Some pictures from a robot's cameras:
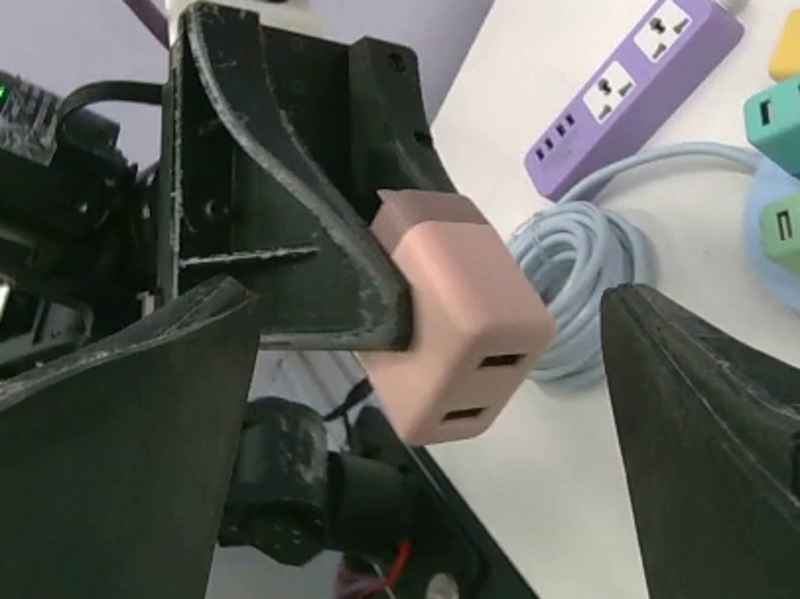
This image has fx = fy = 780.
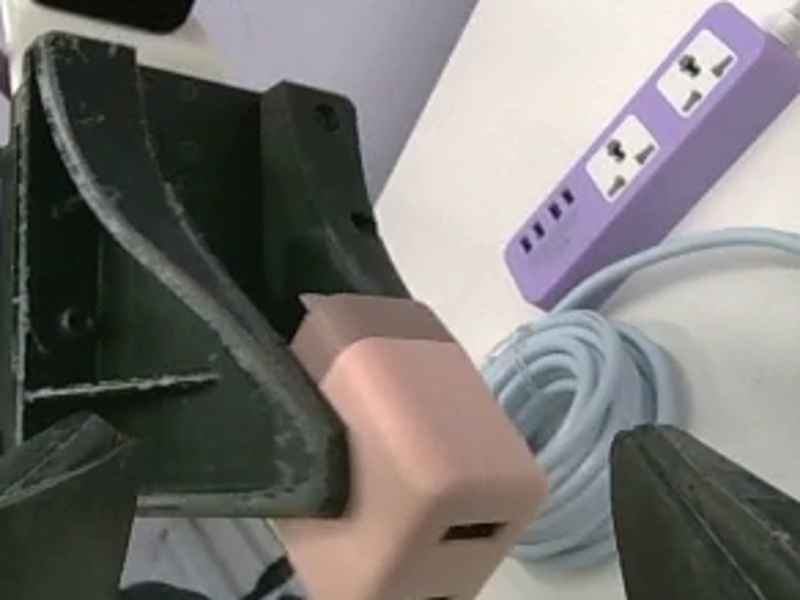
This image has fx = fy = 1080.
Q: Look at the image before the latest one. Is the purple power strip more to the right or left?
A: right
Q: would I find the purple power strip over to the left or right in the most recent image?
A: right
